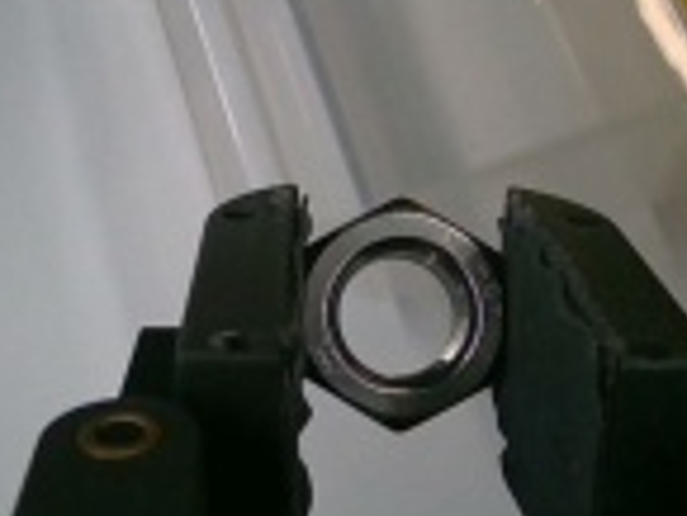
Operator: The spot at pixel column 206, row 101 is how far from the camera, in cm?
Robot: Estimated at 17.1 cm.
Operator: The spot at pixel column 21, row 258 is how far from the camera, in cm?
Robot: Estimated at 26.7 cm.
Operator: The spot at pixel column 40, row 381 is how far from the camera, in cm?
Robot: Estimated at 25.9 cm.
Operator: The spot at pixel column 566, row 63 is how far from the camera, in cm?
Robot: Estimated at 26.8 cm.
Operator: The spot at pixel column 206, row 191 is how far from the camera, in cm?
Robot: Estimated at 26.7 cm.
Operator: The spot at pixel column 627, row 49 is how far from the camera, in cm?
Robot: Estimated at 25.7 cm.
